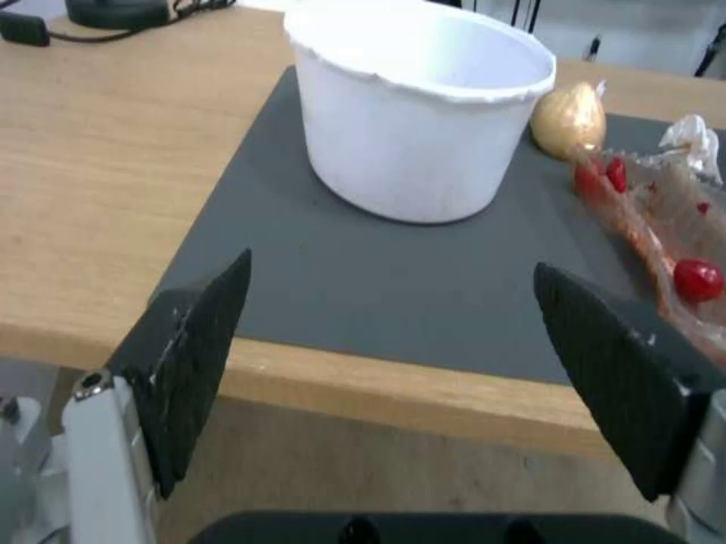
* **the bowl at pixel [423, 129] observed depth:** 252 mm.
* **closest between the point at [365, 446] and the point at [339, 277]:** The point at [339, 277].
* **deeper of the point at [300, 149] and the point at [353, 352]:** The point at [300, 149].
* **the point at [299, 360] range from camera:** 212 mm.
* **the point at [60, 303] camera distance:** 223 mm.
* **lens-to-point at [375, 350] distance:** 222 mm.
